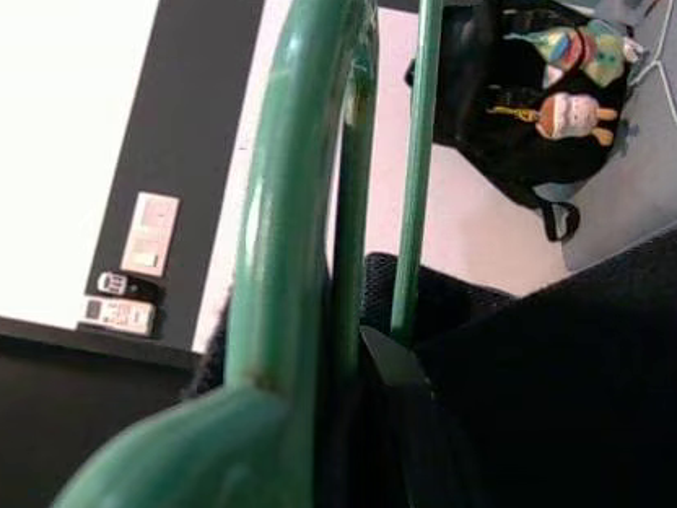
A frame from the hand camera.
Input: Please tell me the depth of pixel (314, 450) as seen from the camera. Use meters. Just the number.
Output: 0.07
Input: Estimate the camera's range to pixel (524, 210). Use meters. Just the number.
Output: 1.35
Input: Pixel (349, 209) or pixel (20, 354): which one is farther away from the camera?
Output: pixel (20, 354)
Input: dist pixel (314, 450) to pixel (20, 354) (meters)? Just the number.
Output: 1.33
Input: Give the 3D distance separating pixel (142, 144) and pixel (532, 39). Use meters. Just the number.
Output: 0.76
Input: Looking at this photo, what's the depth of pixel (17, 59) (meters)? Just the number.
Output: 1.33
Input: Looking at this photo, what's the depth of pixel (532, 39) (meters)? Just the number.
Output: 1.12
Input: Guess how far pixel (142, 144) is from the lens. Use meters. Just the number.
Output: 1.32
